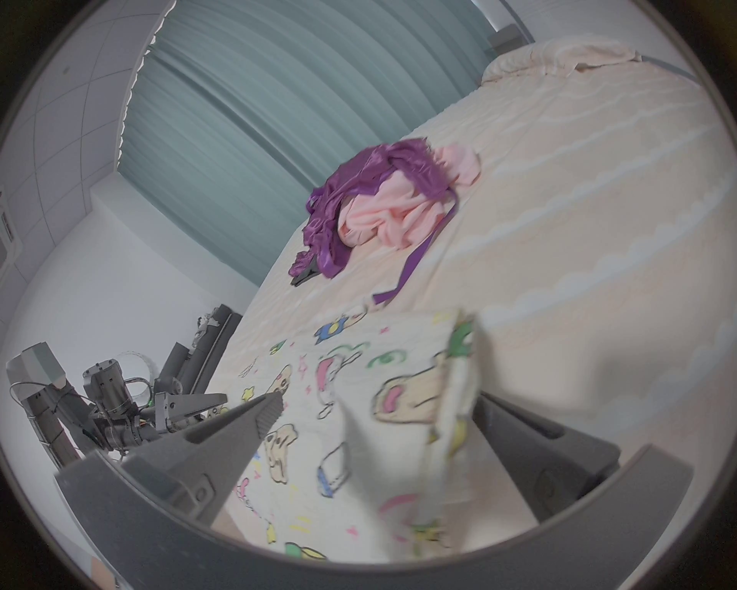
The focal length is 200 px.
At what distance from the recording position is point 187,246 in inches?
69.11

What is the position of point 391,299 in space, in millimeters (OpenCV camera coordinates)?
(23, 3, 188)

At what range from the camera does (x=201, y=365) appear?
1.563m

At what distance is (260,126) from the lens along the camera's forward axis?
1065 millimetres

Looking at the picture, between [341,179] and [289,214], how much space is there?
1593 mm

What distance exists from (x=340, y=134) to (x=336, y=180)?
118.2 cm

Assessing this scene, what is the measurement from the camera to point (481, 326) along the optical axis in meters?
0.118

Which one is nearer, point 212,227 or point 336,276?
point 336,276

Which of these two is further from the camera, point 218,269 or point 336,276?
point 218,269

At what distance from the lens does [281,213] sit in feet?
5.453

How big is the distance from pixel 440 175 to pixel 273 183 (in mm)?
1700

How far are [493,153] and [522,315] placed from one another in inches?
9.67

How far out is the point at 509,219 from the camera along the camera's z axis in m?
0.140

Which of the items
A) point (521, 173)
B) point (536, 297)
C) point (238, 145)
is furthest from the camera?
point (238, 145)

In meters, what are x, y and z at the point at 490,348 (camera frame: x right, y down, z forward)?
(0.074, 0.031, 0.106)

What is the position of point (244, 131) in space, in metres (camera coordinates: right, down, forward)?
(-0.936, -1.251, 1.080)

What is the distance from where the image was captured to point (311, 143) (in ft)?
3.876

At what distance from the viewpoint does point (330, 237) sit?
33.2cm

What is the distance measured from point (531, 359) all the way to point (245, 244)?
95.73 inches

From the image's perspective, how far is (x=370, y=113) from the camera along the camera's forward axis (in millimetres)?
1004

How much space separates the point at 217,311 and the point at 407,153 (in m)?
2.424

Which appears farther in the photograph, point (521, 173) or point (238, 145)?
point (238, 145)

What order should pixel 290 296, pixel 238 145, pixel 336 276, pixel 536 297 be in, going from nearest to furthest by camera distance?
pixel 536 297, pixel 336 276, pixel 290 296, pixel 238 145
